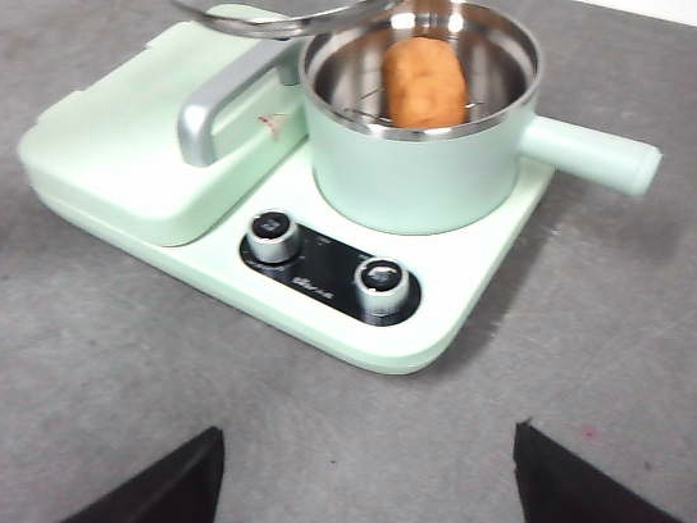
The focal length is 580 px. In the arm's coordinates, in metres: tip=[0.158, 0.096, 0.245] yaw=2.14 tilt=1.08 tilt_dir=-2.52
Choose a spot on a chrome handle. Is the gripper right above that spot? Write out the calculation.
Chrome handle: at (209, 99)
Where the gripper would land: below the picture
Gap right in the picture ≈ -0.112 m
Gap up in the picture ≈ 0.295 m
Picture right, in the arm's axes = (cos(yaw), sin(yaw)) = (cos(2.14), sin(2.14)) = (-0.539, 0.842)
Picture up, in the arm's axes = (-sin(yaw), cos(yaw)) = (-0.842, -0.539)
Move = gap right * picture right + gap up * picture up = -0.112 * (-0.539, 0.842) + 0.295 * (-0.842, -0.539) = (-0.188, -0.253) m
New position = tip + move = (0.158, 0.096) + (-0.188, -0.253) = (-0.030, -0.157) m
Distance to move = sqrt((-0.188)^2 + (-0.253)^2) = 0.315 m
Lined up (within 0.02 m)? 0.315 >= 0.02, so no
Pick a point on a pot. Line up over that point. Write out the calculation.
Pot: at (397, 180)
Where the gripper would land: below the picture
Gap right in the picture ≈ 0.009 m
Gap up in the picture ≈ 0.237 m
Picture right, in the arm's axes = (cos(yaw), sin(yaw)) = (cos(2.14), sin(2.14)) = (-0.539, 0.842)
Picture up, in the arm's axes = (-sin(yaw), cos(yaw)) = (-0.842, -0.539)
Move = gap right * picture right + gap up * picture up = 0.009 * (-0.539, 0.842) + 0.237 * (-0.842, -0.539) = (-0.204, -0.120) m
New position = tip + move = (0.158, 0.096) + (-0.204, -0.120) = (-0.046, -0.024) m
Distance to move = sqrt((-0.204)^2 + (-0.120)^2) = 0.237 m
Lined up already (within 0.02 m)? 0.237 >= 0.02, so no
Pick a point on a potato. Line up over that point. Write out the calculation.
Potato: at (426, 86)
Where the gripper would land: below the picture
Gap right in the picture ≈ 0.030 m
Gap up in the picture ≈ 0.288 m
Picture right, in the arm's axes = (cos(yaw), sin(yaw)) = (cos(2.14), sin(2.14)) = (-0.539, 0.842)
Picture up, in the arm's axes = (-sin(yaw), cos(yaw)) = (-0.842, -0.539)
Move = gap right * picture right + gap up * picture up = 0.030 * (-0.539, 0.842) + 0.288 * (-0.842, -0.539) = (-0.259, -0.130) m
New position = tip + move = (0.158, 0.096) + (-0.259, -0.130) = (-0.101, -0.034) m
Distance to move = sqrt((-0.259)^2 + (-0.130)^2) = 0.290 m
Lined up already (within 0.02 m)? 0.290 >= 0.02, so no
